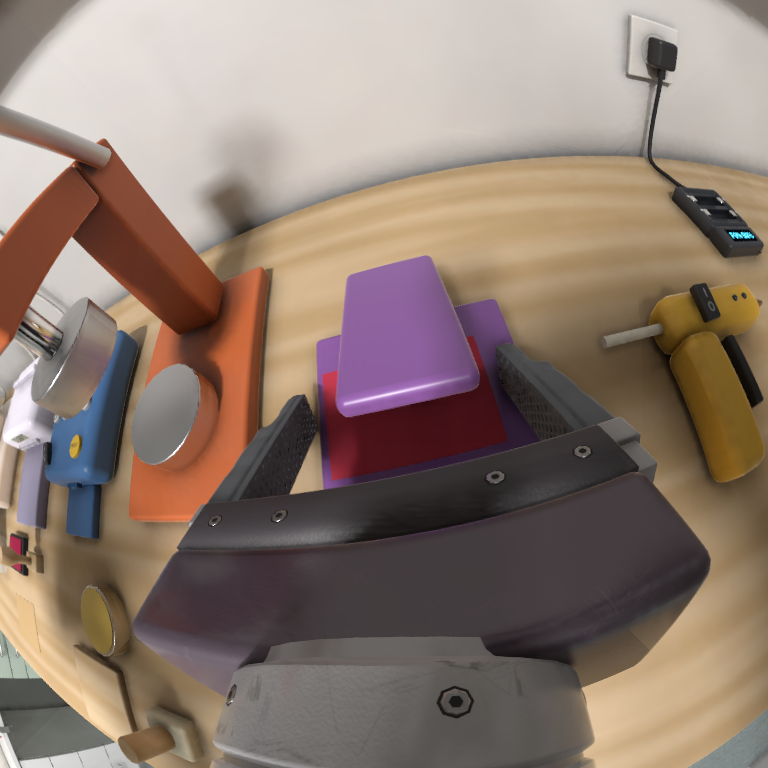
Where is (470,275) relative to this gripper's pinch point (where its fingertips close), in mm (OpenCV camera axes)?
(56, -86, 52)

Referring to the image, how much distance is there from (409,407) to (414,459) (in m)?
0.031

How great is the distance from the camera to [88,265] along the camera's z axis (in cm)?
32.8

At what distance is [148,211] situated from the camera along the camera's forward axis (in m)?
0.176

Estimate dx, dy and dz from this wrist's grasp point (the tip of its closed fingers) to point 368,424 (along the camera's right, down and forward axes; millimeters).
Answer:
(-19, 20, 4)

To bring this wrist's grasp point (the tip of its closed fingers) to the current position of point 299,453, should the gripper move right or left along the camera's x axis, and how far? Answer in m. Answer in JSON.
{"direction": "left", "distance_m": 0.053}

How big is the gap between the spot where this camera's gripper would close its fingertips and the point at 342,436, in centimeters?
4.5

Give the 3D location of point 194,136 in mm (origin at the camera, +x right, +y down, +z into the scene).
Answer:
(-201, -262, 238)

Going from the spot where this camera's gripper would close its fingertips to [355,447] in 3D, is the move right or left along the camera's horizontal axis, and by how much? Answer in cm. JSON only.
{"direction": "left", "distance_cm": 2.7}

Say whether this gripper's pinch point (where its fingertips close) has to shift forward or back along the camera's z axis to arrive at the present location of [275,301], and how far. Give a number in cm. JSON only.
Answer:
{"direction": "forward", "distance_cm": 9.0}

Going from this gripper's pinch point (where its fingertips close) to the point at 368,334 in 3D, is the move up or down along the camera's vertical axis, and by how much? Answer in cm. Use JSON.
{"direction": "up", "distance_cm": 2.3}

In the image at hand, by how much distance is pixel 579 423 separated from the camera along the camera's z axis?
0.290 feet

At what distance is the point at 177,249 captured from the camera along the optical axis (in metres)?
0.210

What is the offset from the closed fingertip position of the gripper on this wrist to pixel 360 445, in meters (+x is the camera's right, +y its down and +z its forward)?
(-0.024, 0.032, 0.000)

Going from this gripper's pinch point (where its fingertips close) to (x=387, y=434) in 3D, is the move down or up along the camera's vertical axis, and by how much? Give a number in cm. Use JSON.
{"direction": "down", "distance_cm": 2.5}

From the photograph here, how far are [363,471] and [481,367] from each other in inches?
3.58

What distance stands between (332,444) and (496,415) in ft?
0.313

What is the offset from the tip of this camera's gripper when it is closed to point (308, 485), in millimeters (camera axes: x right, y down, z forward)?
(-58, 60, 10)

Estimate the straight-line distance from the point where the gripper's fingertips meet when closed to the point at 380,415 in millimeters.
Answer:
20

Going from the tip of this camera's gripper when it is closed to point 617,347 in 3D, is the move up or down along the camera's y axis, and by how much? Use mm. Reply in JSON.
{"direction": "up", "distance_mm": 28}
